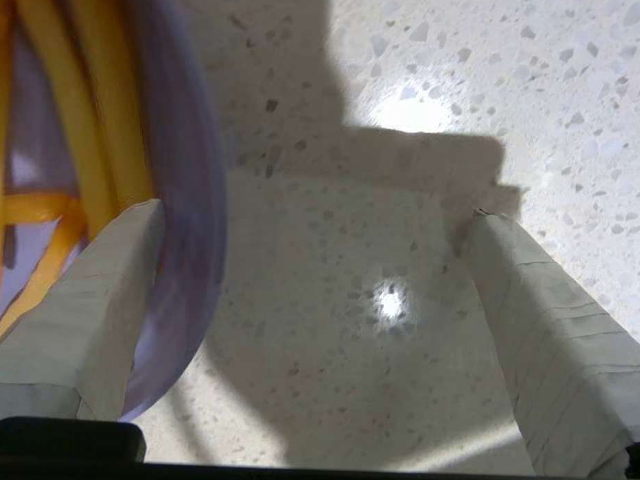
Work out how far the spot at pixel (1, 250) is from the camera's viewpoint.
approx. 13.2 centimeters
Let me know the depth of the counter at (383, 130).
approx. 11.9 centimeters
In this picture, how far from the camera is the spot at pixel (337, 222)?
approx. 13.2 centimeters
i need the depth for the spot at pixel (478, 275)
approx. 12.6 centimeters
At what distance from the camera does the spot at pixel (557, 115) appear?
approx. 11.7 centimeters
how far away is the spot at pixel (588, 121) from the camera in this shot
approx. 11.8 centimeters
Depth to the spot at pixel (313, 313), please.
approx. 14.7 centimeters
